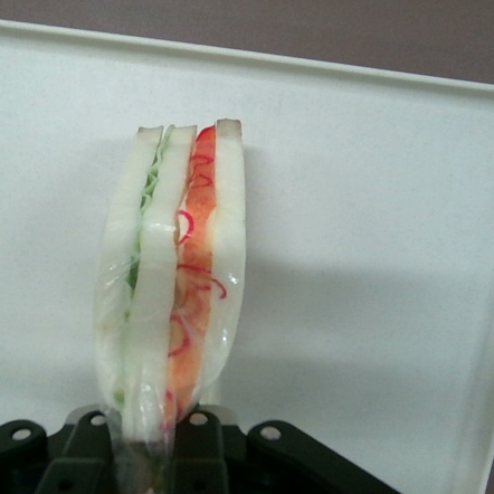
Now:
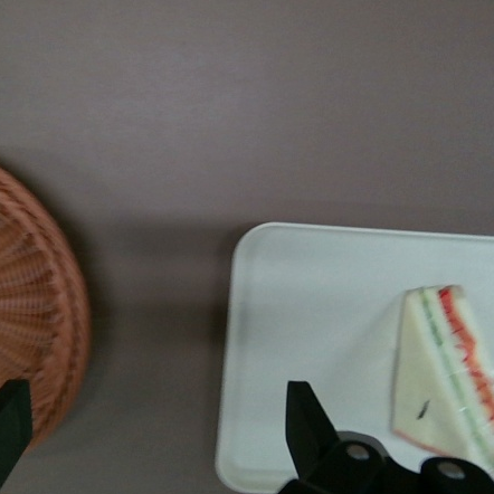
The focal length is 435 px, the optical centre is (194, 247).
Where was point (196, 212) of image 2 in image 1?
out of view
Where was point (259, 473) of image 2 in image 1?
out of view
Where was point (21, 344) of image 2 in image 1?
out of view
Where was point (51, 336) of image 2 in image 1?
out of view
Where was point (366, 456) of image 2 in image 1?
on the gripper
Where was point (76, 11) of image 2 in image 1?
out of view
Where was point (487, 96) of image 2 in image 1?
out of view
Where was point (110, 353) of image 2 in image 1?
out of view
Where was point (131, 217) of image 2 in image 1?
out of view
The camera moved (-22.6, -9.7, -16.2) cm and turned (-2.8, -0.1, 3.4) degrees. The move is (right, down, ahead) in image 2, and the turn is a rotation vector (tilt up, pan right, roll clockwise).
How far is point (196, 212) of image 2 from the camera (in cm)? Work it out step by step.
Match in image 1: out of view, so can't triangulate
Depth ≈ 37.7 cm
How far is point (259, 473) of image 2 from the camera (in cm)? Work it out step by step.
Match in image 1: out of view, so can't triangulate
Depth ≈ 42.5 cm
